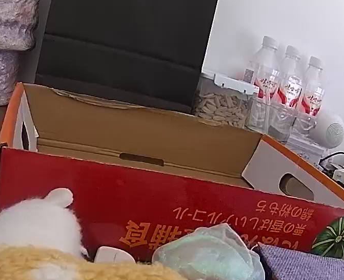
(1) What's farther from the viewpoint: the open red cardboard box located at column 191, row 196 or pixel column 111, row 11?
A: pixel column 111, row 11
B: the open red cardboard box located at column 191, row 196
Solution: A
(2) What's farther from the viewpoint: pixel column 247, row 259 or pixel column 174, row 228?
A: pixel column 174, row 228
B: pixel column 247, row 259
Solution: A
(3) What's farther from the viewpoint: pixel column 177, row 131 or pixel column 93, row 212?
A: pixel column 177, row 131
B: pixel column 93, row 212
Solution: A
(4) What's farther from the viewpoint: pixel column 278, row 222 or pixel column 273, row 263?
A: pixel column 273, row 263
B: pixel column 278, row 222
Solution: B
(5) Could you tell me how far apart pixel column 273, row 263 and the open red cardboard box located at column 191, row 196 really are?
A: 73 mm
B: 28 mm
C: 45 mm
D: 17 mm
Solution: A
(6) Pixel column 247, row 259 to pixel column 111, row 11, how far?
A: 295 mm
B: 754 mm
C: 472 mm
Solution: C
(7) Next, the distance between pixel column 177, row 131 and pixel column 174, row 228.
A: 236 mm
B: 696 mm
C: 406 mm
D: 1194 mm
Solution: A
